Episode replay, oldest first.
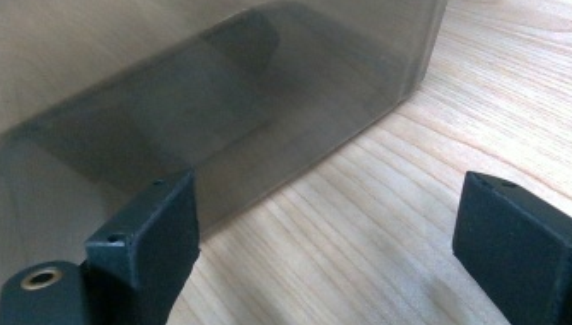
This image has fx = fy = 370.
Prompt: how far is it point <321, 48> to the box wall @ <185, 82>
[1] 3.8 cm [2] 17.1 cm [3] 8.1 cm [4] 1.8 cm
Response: [1] 3.8 cm

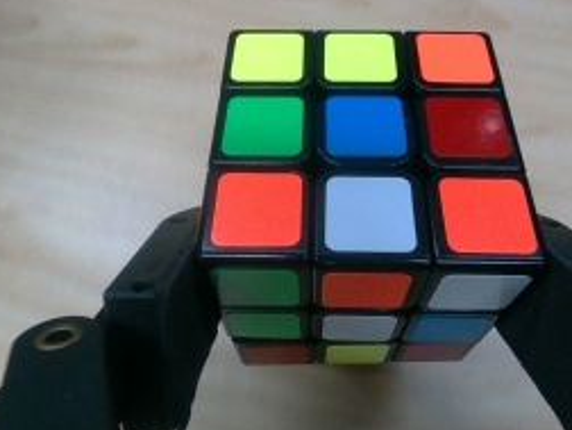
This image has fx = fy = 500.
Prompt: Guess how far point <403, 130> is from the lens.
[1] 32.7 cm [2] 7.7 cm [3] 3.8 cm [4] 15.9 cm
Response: [2] 7.7 cm

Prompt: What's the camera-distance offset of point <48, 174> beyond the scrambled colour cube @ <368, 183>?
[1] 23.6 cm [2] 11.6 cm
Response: [2] 11.6 cm

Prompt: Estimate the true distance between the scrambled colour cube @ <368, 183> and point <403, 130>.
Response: 1.1 cm

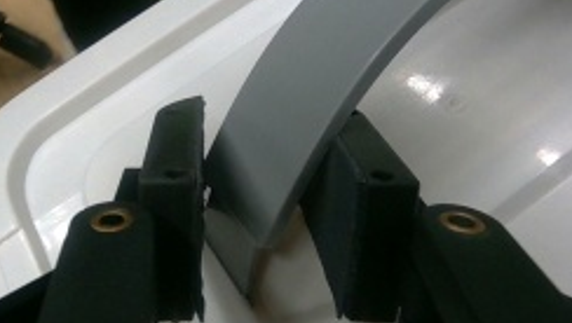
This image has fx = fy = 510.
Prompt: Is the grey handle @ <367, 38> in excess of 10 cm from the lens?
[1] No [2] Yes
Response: [1] No

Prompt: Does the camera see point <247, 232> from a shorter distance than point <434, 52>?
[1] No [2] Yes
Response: [2] Yes

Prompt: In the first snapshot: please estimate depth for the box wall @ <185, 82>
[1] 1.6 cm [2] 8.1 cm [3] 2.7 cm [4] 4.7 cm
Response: [2] 8.1 cm

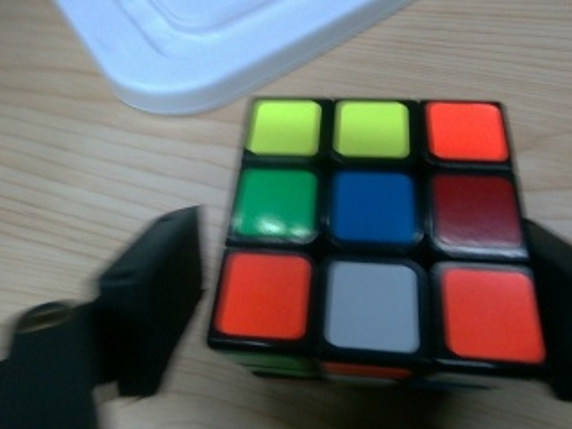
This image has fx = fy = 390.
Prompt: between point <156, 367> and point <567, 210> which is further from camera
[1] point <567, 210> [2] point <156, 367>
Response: [1] point <567, 210>

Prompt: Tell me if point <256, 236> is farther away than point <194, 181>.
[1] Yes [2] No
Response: [2] No

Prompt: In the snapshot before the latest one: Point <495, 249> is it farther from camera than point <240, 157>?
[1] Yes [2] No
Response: [2] No

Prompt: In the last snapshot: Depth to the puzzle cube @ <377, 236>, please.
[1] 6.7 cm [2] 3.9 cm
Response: [1] 6.7 cm

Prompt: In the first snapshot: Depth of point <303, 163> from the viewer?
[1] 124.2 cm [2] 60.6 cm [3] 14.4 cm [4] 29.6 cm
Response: [3] 14.4 cm

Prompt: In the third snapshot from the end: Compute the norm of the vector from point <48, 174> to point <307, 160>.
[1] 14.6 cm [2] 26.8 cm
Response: [1] 14.6 cm

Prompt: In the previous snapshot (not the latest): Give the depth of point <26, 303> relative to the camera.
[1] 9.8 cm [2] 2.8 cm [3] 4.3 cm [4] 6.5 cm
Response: [4] 6.5 cm

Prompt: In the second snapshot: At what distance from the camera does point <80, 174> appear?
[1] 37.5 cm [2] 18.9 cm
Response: [2] 18.9 cm

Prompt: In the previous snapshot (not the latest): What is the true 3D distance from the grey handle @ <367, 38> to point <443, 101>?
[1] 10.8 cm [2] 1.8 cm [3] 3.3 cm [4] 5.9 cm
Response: [4] 5.9 cm

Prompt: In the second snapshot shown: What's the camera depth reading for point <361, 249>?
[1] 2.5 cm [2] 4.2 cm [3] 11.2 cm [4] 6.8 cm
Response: [4] 6.8 cm

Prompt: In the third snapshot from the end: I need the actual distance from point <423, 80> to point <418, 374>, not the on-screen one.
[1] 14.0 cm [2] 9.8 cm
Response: [2] 9.8 cm

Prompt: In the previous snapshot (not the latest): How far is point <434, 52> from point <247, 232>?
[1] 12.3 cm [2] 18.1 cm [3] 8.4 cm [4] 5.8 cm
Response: [3] 8.4 cm

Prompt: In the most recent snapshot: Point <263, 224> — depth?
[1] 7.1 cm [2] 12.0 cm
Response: [1] 7.1 cm

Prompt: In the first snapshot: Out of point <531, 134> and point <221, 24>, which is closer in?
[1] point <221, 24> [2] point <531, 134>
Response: [1] point <221, 24>

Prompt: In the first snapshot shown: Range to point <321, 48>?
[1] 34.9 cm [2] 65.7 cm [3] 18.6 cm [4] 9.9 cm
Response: [4] 9.9 cm

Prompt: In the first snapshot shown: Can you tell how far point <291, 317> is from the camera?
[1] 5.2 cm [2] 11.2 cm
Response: [2] 11.2 cm

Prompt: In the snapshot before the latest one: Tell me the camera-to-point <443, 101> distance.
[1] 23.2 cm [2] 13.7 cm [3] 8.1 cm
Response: [2] 13.7 cm

